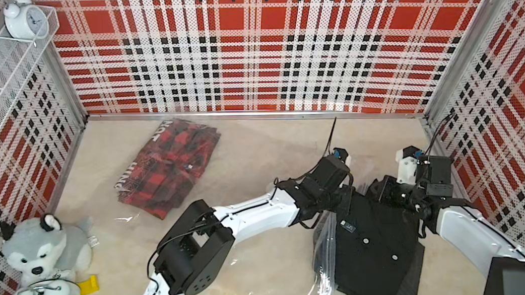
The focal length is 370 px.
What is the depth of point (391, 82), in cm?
119.7
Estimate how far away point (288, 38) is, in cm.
107.1
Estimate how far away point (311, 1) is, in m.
0.978
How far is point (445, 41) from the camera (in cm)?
106.9
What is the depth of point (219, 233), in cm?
56.1
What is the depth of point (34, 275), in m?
0.741
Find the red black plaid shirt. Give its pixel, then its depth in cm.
(158, 177), 103.9 cm
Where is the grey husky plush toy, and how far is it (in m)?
(43, 247), 0.742 m
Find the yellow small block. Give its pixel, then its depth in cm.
(91, 286), 85.5 cm
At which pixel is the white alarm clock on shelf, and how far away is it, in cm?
(24, 19), 81.3 cm
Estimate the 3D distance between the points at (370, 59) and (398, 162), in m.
0.418
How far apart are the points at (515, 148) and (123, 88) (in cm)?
111.6
